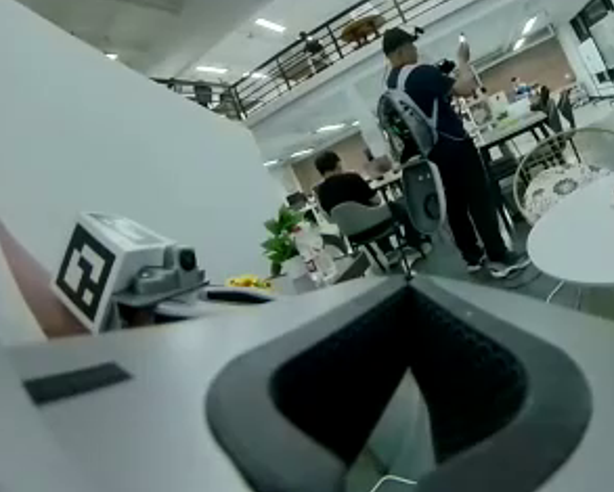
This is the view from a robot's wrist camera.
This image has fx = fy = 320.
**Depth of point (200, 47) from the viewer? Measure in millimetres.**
~5794 millimetres

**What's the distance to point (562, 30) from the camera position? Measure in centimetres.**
~343.7 centimetres

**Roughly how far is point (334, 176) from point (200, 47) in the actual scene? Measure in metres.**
~5.308 metres

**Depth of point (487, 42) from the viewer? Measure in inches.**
~157.1 inches

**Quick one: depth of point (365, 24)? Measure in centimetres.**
~440.2 centimetres

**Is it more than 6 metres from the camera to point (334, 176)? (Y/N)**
N

